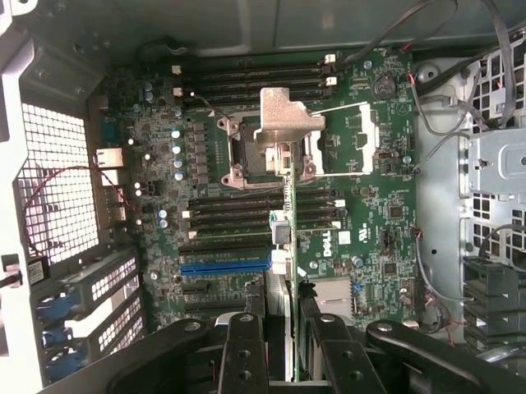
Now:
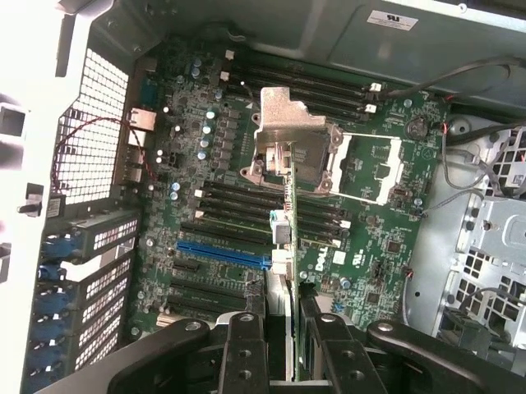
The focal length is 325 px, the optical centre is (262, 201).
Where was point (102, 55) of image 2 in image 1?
[45, 107]
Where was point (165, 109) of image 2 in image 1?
[130, 141]
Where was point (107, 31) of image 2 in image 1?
[40, 82]
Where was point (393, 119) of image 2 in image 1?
[357, 85]
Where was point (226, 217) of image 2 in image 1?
[220, 230]
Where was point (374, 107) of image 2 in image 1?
[334, 78]
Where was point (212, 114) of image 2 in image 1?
[177, 133]
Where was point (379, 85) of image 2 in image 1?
[333, 56]
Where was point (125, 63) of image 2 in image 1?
[74, 108]
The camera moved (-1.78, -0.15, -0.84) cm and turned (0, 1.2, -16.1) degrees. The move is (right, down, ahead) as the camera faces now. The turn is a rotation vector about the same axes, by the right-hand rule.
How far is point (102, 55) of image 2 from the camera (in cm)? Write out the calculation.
In image 1: (45, 107)
Lens distortion: small
With the camera's turn undone = (45, 107) rotated by (0, -1.2, 16.1) degrees = (70, 48)
Shift in x = 70 - 102 = -32 px
Pixels from centre = 70 - 262 = -192 px
Depth = (focal length * move right - pixels from centre * move ahead) / shift = (325 * (-1.78) - (-192) * (-0.84)) / (-32) = (-578.5 - 161.28) / (-32) = -739.78 / (-32) = 23.1 cm
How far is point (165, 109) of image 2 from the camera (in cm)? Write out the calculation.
In image 1: (130, 141)
Lens distortion: small
With the camera's turn undone = (130, 141) rotated by (0, -1.2, 16.1) degrees = (144, 105)
Shift in x = 144 - 165 = -21 px
Pixels from centre = 144 - 262 = -118 px
Depth = (focal length * move right - pixels from centre * move ahead) / shift = (325 * (-1.78) - (-118) * (-0.84)) / (-21) = (-578.5 - 99.12) / (-21) = -677.62 / (-21) = 32.3 cm
